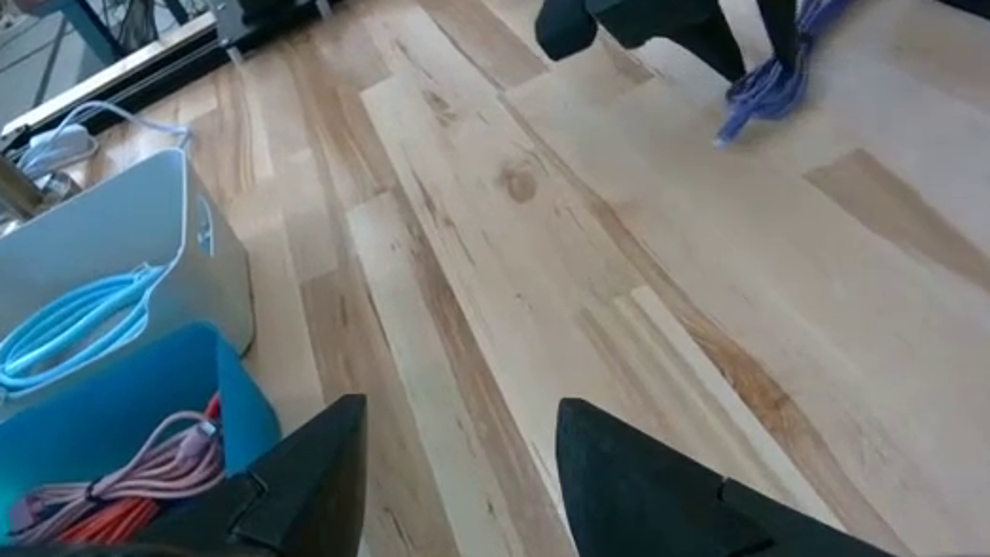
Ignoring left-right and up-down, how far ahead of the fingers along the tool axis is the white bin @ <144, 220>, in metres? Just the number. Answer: 0.348
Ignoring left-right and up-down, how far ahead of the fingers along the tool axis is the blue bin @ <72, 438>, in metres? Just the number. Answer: 0.201
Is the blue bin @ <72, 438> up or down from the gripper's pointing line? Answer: down
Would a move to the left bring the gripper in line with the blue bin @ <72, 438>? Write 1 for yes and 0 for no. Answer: 1
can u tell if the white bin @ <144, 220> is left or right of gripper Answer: left
